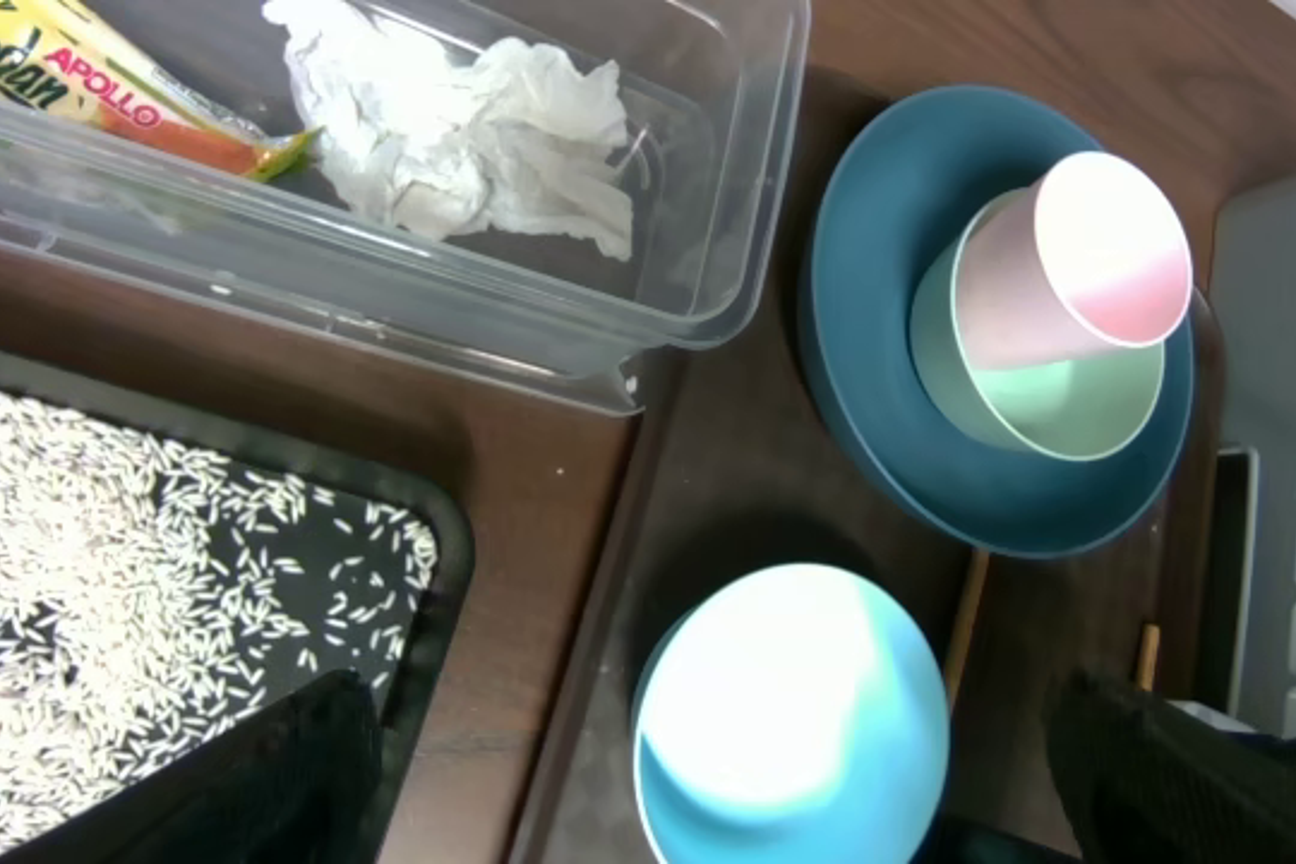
Compare the depth of the pink cup and the dark blue plate; which is closer to the camera? -> pink cup
Hey, how wide's the pink cup? Give it in centimeters. Digits only. -> 8.7
As seen in the photo, which lies farther from the camera: the tissue or the pale green bowl at pixel <1066, 409>? -> pale green bowl
